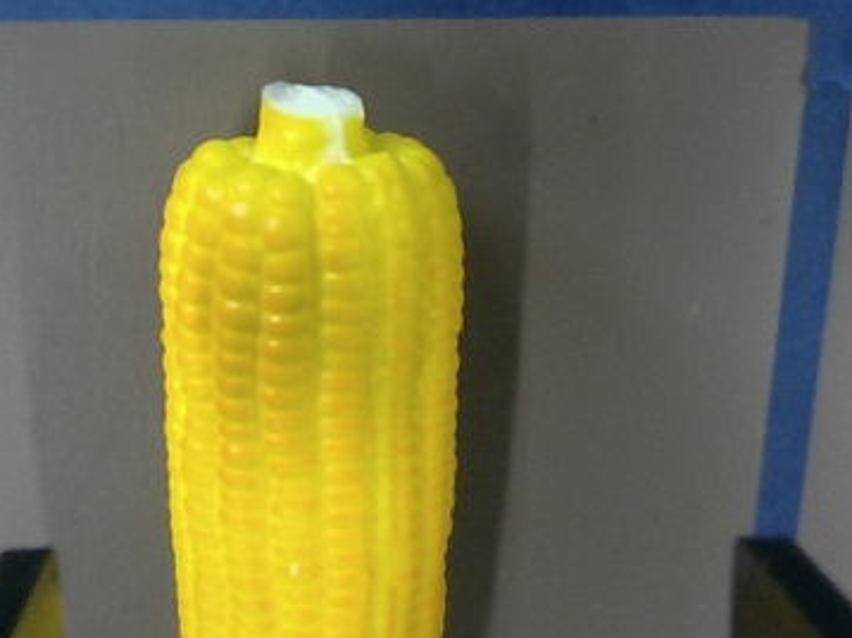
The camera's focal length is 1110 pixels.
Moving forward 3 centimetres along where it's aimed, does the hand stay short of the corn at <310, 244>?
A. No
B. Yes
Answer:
A
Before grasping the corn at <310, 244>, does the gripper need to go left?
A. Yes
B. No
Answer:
A
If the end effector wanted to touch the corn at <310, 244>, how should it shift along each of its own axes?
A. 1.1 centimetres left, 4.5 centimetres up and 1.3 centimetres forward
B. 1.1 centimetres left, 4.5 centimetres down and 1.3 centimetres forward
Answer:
A
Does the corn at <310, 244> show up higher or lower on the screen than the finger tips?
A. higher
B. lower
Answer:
A
